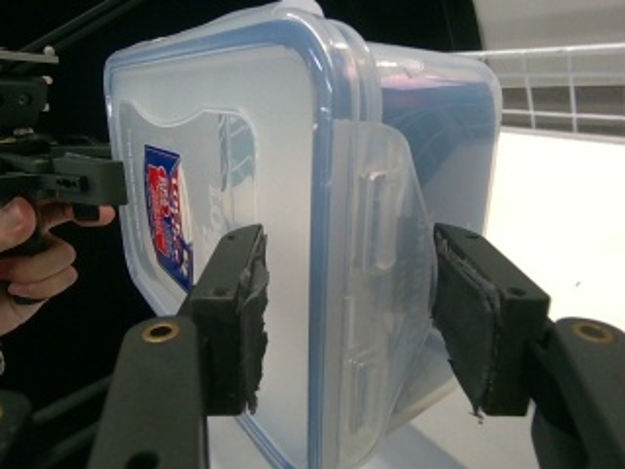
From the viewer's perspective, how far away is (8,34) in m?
0.882

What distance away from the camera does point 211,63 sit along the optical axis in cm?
12.5

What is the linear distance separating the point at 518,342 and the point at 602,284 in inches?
15.13

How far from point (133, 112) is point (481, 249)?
0.614 feet

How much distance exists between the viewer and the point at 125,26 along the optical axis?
996 millimetres

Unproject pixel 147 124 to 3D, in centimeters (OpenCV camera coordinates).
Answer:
(-7.8, -5.2, 19.9)

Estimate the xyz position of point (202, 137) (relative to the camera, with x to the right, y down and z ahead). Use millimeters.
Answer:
(-39, -34, 150)

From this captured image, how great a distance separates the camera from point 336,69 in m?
0.080

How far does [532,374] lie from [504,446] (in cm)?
29.4

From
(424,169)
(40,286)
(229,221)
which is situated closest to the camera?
(424,169)

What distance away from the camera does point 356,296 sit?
9.2 centimetres

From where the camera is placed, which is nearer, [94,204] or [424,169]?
[424,169]

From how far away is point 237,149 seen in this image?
121mm

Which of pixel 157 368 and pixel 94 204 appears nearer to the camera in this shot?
pixel 157 368

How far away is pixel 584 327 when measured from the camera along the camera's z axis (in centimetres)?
6.6

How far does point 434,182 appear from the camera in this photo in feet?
0.379

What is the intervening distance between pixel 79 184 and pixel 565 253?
427 millimetres

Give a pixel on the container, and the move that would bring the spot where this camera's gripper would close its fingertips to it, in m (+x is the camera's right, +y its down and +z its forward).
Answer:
(221,127), offset (-0.036, -0.039, 0.017)
